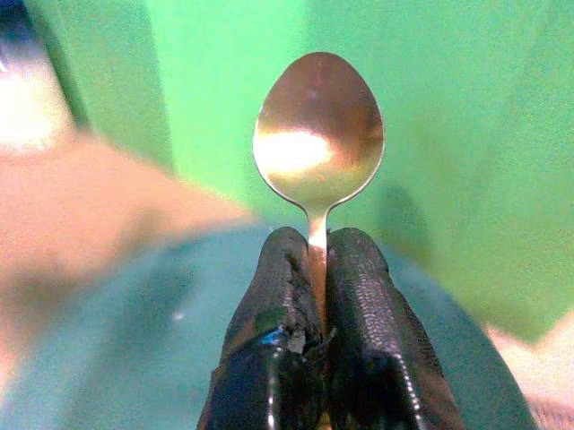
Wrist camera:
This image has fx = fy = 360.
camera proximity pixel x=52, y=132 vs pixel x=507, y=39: pixel x=507, y=39
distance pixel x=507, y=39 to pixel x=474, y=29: 1.5 cm
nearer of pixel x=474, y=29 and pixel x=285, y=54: pixel x=474, y=29
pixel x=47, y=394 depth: 16.5 cm
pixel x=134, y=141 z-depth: 43.3 cm
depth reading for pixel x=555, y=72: 16.4 cm
